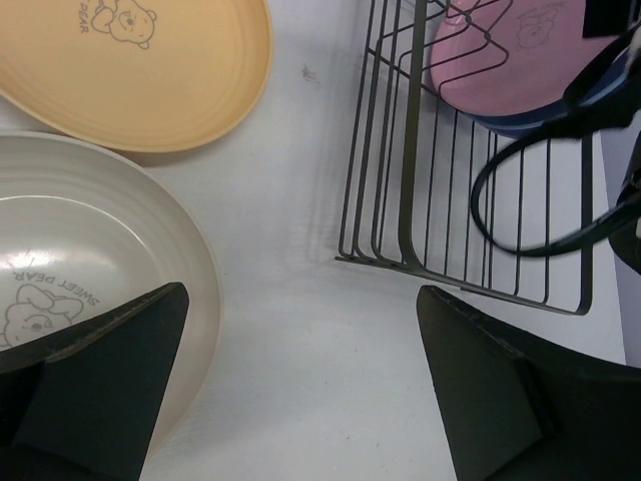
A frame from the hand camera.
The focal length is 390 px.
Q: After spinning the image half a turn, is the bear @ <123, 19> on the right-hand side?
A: yes
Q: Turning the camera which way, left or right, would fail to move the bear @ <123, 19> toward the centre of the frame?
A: right
